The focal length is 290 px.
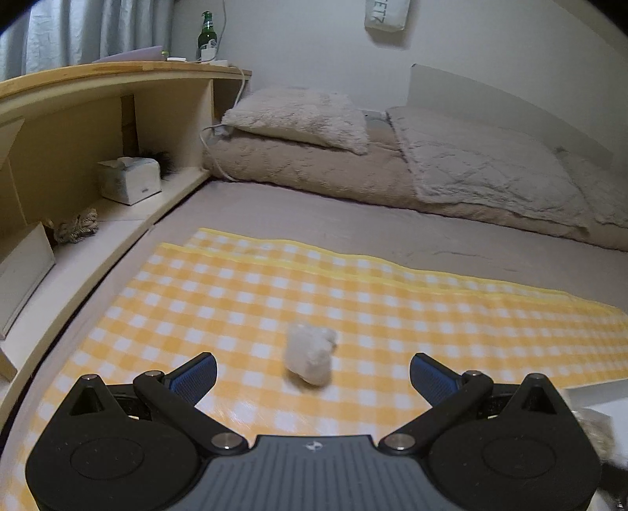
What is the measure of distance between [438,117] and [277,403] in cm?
94.5

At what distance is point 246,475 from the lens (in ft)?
0.17

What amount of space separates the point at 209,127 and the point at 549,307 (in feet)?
2.84

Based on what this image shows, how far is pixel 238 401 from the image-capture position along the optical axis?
0.848 ft

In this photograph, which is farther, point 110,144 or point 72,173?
point 110,144

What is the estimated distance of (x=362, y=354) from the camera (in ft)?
1.08

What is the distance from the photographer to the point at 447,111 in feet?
2.79

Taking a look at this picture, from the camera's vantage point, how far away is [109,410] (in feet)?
0.20

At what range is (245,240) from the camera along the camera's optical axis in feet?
1.57

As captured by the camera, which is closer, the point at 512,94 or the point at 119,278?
the point at 119,278

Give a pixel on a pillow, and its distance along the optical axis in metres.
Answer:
(298, 117), 0.639 metres

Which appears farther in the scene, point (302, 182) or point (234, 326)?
point (302, 182)

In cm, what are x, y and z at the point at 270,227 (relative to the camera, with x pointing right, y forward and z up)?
(-8.0, 53.1, 11.0)

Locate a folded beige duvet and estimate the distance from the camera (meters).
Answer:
(314,173), 0.666 meters

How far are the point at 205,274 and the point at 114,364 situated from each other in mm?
184

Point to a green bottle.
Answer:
(206, 35)

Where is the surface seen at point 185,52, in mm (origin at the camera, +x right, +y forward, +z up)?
(-479, 752, 878)

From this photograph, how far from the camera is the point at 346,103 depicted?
0.69m

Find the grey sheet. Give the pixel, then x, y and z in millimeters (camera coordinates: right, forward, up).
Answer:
(314,219), at (2, 581, 135)

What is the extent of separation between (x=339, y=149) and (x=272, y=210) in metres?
0.27

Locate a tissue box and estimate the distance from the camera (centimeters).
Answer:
(131, 179), 48.3 centimeters

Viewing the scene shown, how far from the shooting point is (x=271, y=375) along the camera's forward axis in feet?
0.95

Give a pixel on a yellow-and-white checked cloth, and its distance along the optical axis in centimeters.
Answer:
[353, 298], 40.3 centimeters
